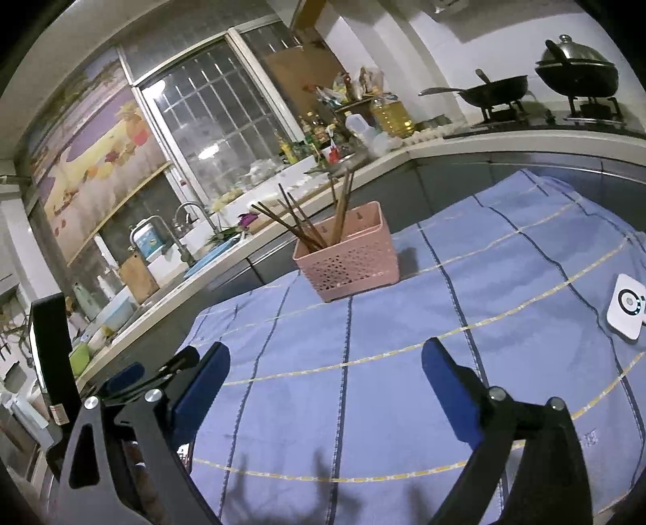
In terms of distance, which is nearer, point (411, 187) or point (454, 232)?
point (454, 232)

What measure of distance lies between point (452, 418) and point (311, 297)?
0.441 m

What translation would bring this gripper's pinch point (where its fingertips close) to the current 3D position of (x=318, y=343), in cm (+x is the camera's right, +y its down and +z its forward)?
(-1.3, 7.0, 25.2)

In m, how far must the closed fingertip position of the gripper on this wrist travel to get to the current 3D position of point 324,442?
0.188

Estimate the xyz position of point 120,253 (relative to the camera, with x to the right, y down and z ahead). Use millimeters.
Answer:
(-1287, -146, 1166)

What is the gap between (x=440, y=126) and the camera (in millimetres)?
832

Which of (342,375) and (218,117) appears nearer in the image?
(342,375)

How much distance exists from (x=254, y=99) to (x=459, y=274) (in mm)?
1645

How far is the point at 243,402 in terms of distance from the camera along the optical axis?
0.338 m

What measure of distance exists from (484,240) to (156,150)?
62.84 inches

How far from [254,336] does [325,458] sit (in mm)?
309

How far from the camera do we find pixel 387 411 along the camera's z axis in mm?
237

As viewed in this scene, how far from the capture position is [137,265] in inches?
44.74

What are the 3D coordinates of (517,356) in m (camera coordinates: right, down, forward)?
(0.203, 0.085, 0.196)

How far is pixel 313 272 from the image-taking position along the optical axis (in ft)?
1.424

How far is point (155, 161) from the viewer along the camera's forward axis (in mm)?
1085

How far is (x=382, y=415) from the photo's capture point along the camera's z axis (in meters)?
0.236

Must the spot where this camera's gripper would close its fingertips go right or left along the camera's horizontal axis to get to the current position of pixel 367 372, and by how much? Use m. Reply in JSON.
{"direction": "right", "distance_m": 0.052}

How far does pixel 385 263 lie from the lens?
0.398 meters

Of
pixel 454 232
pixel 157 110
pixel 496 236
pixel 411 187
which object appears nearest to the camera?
pixel 496 236

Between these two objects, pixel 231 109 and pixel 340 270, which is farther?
pixel 231 109

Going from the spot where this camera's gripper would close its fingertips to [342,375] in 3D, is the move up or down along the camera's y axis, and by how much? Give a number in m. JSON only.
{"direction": "down", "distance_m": 0.094}

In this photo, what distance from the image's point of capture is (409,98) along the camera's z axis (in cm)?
104.4

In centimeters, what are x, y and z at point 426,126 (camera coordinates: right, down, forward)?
(50.2, -74.4, 100.1)

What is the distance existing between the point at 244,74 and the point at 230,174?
75.1 centimetres

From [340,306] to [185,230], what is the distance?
1.177 m

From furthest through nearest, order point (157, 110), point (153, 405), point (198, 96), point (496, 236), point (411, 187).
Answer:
point (198, 96) > point (157, 110) > point (411, 187) > point (496, 236) > point (153, 405)
